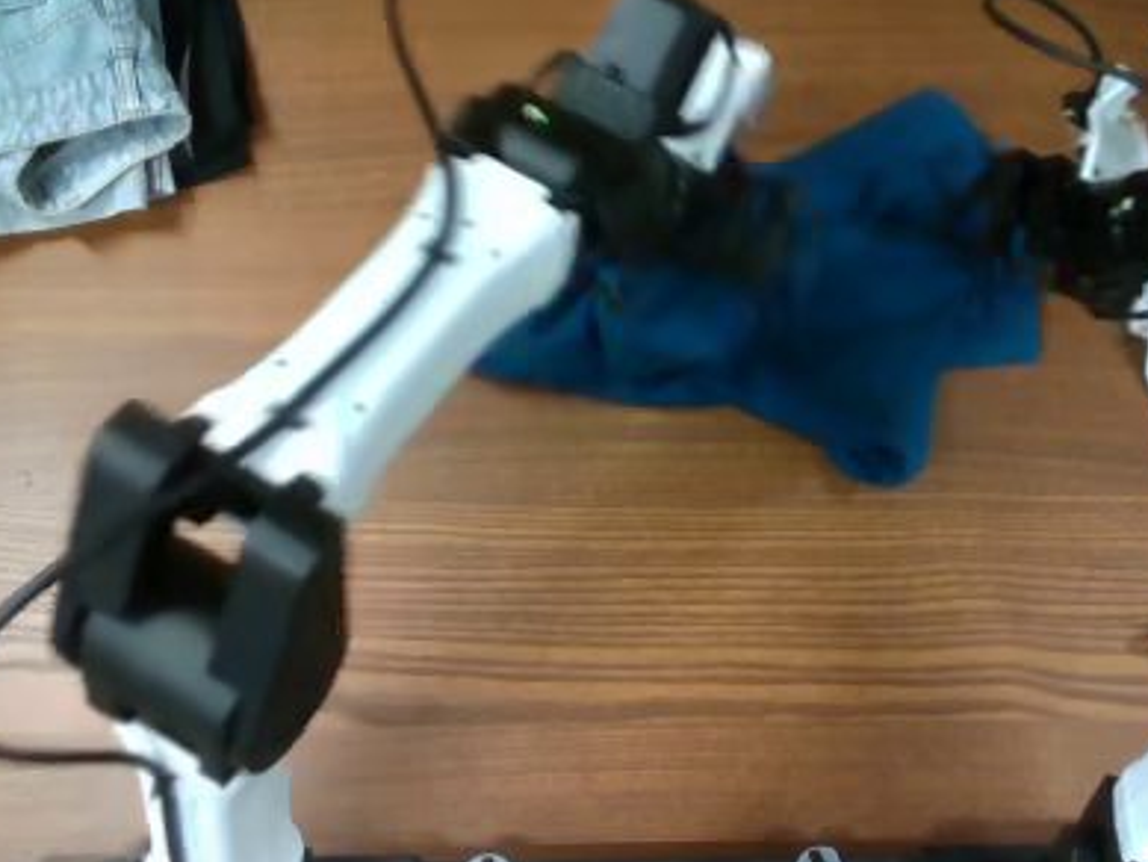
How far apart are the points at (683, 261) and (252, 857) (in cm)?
37.5
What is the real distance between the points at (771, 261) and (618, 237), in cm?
15.7
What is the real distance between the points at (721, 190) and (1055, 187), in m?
0.23
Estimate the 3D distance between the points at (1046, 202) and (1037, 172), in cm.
2.5
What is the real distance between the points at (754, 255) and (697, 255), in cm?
3.2
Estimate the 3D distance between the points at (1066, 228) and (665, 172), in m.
0.29
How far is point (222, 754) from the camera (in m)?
0.49
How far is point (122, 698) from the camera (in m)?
0.51
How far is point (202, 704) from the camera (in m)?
0.48
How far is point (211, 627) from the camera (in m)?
0.48
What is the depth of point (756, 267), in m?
0.75
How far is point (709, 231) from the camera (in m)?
0.74
